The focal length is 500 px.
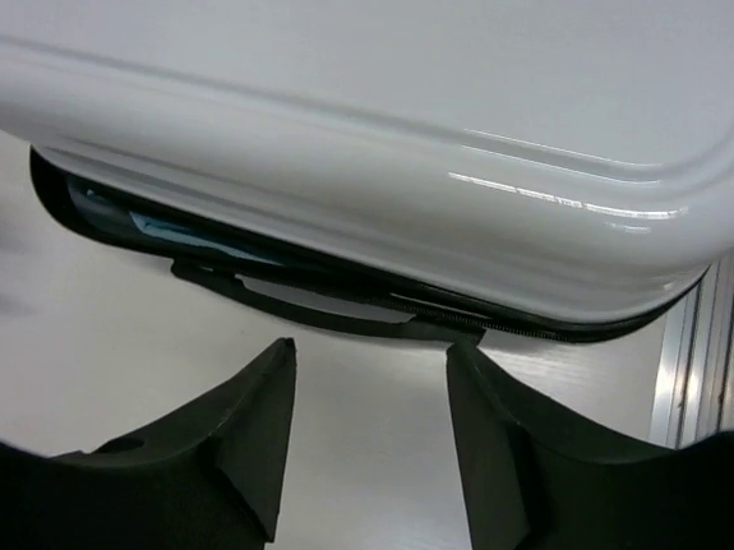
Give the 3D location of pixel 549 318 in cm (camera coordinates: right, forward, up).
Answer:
(8.1, 22.0, -1.9)

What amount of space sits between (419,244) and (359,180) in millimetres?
38

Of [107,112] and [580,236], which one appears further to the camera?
[107,112]

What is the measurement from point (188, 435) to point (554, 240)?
11.9 centimetres

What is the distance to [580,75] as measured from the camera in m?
0.150

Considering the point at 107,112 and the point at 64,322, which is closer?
the point at 107,112

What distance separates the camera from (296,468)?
382 millimetres

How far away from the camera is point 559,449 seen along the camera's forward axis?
69 mm

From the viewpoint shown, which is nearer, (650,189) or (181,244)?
(650,189)

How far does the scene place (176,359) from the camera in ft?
1.365

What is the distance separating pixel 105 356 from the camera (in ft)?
1.409

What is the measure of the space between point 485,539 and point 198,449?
2.43 inches

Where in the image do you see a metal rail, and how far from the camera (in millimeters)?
(715, 350), 343 millimeters

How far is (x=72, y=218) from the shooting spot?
0.330 m

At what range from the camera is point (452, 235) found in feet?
0.564

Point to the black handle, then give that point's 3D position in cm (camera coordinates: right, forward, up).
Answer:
[331, 323], at (-2.2, 32.0, -3.1)

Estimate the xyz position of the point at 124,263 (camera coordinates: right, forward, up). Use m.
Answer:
(-0.211, 0.442, 0.010)

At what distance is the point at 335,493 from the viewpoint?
14.68 inches

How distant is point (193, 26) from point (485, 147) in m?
0.117
